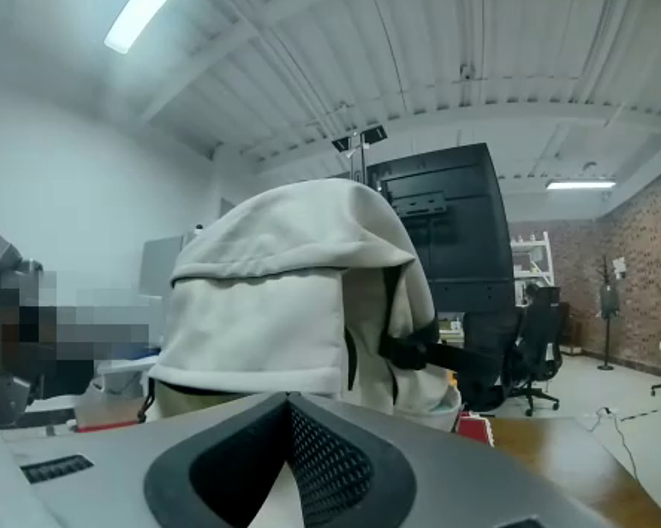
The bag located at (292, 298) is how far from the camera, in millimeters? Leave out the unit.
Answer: 183
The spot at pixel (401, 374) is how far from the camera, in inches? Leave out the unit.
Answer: 8.7
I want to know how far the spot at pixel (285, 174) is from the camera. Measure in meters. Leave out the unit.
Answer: 3.166
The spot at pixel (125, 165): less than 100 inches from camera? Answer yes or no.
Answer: yes
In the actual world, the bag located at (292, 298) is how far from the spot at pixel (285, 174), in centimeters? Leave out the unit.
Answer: 333.3
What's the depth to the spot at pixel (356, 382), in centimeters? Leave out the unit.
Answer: 22.2
